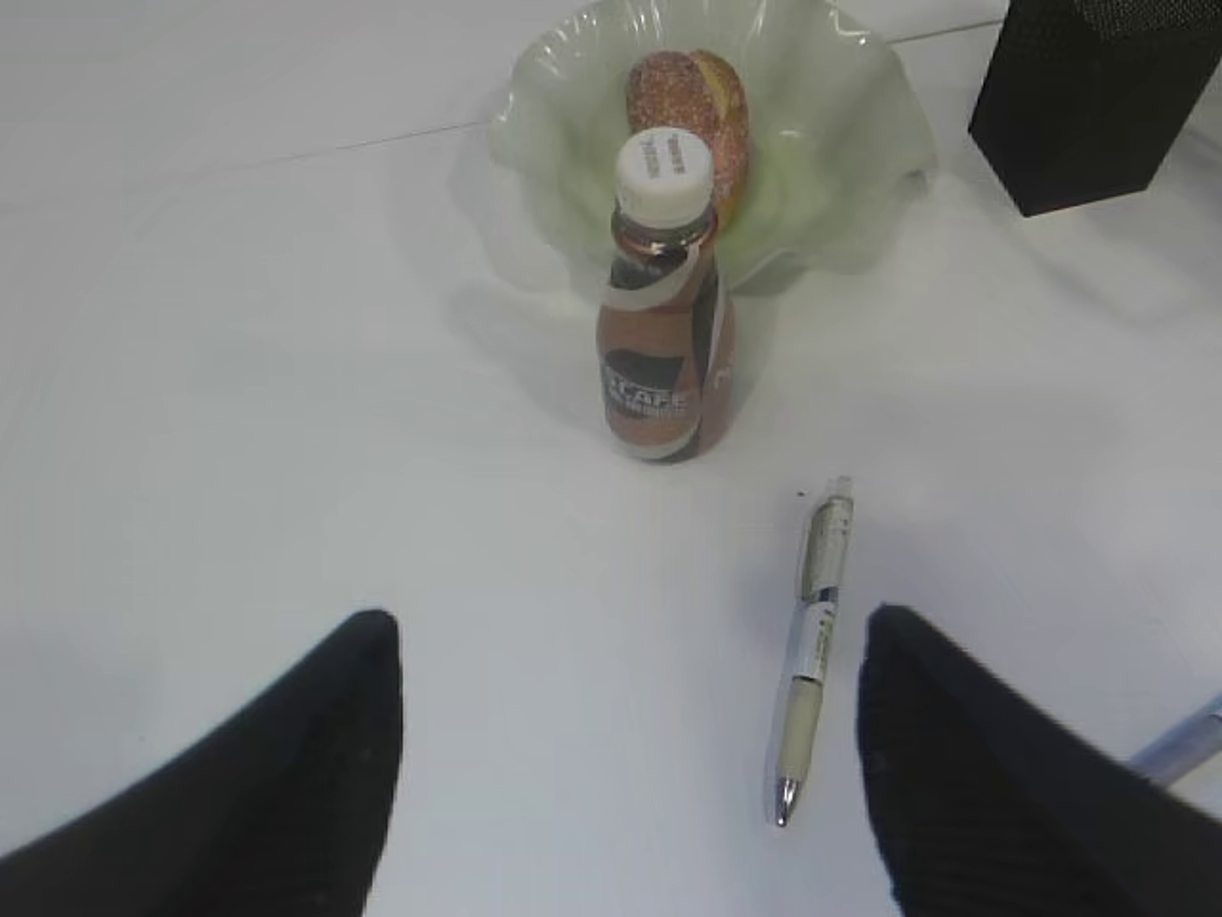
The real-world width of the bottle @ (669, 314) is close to 0.046 m.
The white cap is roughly 0.031 m across.
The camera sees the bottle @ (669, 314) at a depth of 0.344 m.
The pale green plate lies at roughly 0.509 m from the camera.
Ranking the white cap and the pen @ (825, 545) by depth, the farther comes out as the pen.
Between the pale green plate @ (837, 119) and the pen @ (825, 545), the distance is 0.244 m.
